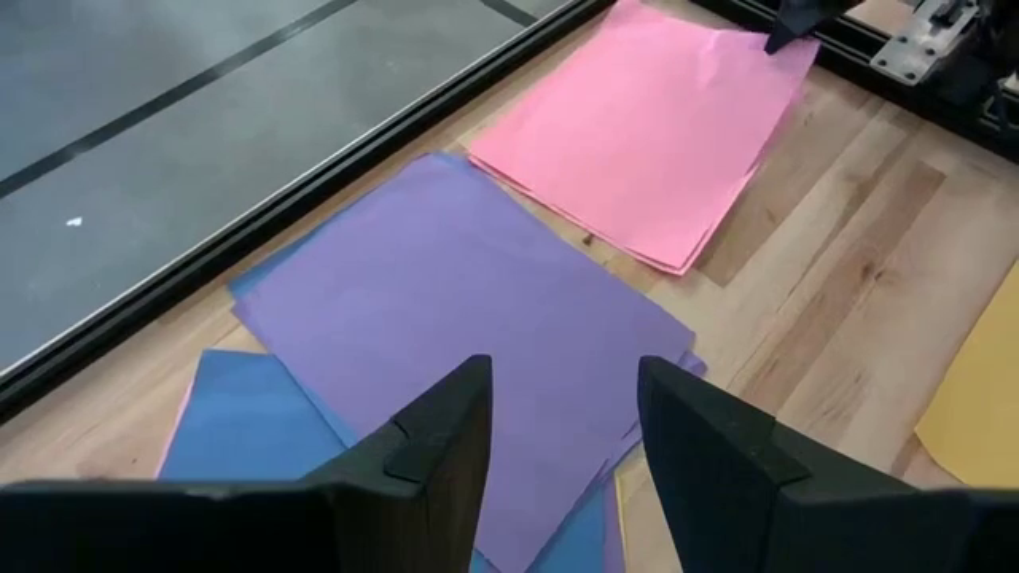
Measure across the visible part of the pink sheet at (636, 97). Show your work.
Physical size: about 23.6 cm
Opposite edges: (569, 58), (756, 167)
Apparent size = sqrt((756 - 569)^2 + (167 - 58)^2) = 216 px
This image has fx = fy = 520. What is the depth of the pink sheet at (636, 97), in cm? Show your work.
Distance = focal length * physical size / apparent size = 520 * 23.6 / 216 = 56.8 cm
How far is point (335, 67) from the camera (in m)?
2.04
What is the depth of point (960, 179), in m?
0.50
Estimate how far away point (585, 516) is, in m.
0.35
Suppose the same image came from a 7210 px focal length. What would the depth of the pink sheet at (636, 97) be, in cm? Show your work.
Distance = focal length * physical size / apparent size = 7210 * 23.6 / 216 = 787.8 cm
